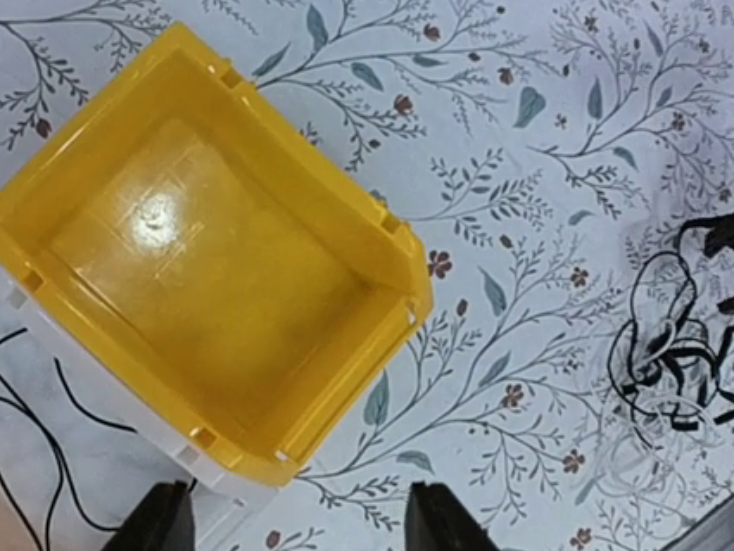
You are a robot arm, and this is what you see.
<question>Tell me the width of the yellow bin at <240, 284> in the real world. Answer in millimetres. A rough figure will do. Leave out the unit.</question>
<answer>118</answer>
